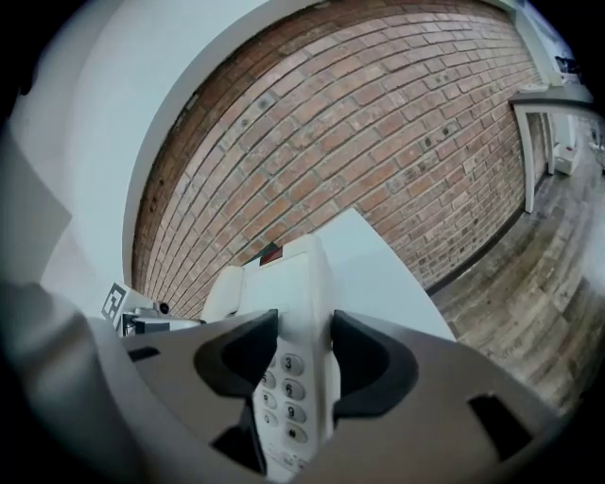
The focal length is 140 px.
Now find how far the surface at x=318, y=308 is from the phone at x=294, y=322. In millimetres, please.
Approximately 21 millimetres
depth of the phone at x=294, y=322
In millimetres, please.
Approximately 98 millimetres
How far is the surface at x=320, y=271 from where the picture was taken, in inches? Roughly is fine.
Approximately 4 inches
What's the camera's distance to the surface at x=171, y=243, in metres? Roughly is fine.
Approximately 0.62 metres
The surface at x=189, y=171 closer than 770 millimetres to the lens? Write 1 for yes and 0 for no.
1
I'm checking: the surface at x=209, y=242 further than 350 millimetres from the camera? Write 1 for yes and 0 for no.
1
